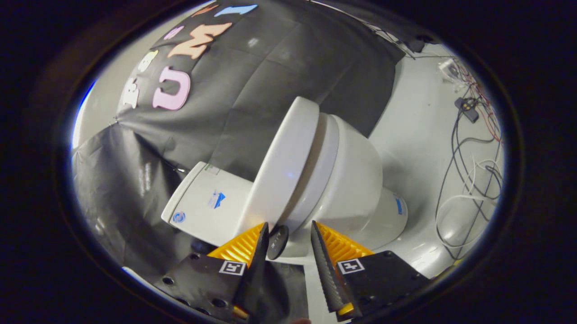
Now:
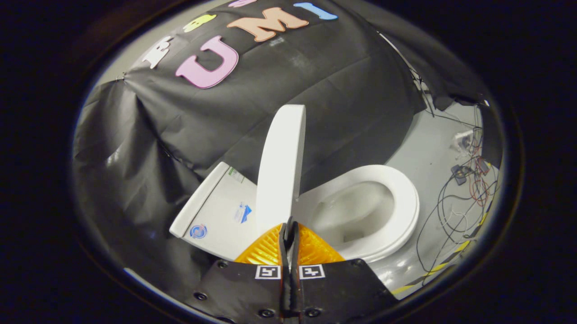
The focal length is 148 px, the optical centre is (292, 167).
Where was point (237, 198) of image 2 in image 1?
[212, 188]
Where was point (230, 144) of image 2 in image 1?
[213, 146]
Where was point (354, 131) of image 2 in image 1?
[320, 95]
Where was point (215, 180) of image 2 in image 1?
[192, 176]
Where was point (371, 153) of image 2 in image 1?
[354, 114]
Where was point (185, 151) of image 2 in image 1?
[183, 162]
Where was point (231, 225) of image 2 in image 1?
[205, 210]
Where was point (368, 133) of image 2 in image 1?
[338, 93]
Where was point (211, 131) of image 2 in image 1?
[196, 140]
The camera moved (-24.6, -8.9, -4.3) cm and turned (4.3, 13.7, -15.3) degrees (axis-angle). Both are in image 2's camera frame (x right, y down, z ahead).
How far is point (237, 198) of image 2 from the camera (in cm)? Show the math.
In image 1: (212, 188)
Lens distortion: too large to triangulate
Depth by eye ≈ 44.3 cm
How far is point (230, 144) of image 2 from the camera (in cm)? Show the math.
In image 1: (213, 146)
Lens distortion: too large to triangulate
Depth by eye ≈ 67.0 cm
